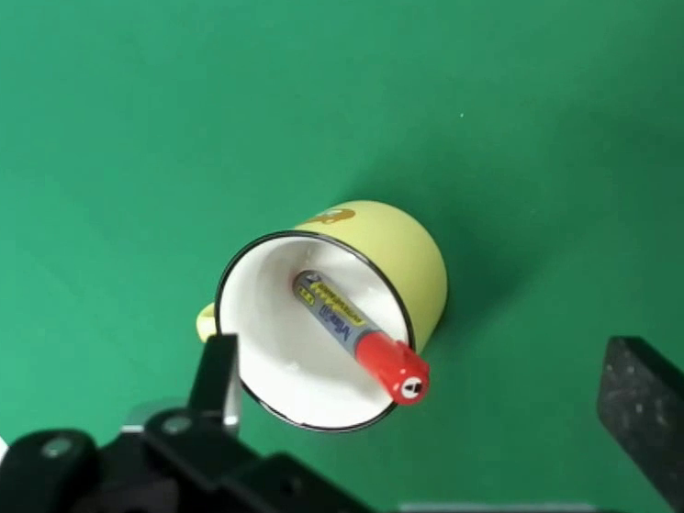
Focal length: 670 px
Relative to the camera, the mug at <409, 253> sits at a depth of 312 millimeters.
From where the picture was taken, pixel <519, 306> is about 349 millimeters away.
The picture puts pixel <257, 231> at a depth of 394 millimeters.
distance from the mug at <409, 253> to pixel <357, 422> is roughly 81 millimeters
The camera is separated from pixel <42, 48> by 411 millimeters.
